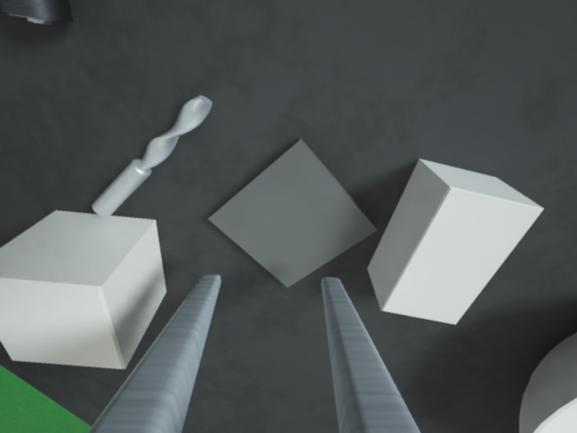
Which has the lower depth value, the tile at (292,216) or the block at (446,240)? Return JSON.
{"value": "block"}

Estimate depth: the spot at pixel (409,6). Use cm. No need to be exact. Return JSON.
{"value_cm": 10}

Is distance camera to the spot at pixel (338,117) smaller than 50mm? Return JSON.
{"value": false}

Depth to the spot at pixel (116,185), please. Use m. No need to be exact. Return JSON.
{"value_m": 0.13}

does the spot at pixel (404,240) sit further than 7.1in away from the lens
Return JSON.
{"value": false}

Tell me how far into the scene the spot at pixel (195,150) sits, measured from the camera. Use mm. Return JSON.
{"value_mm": 125}

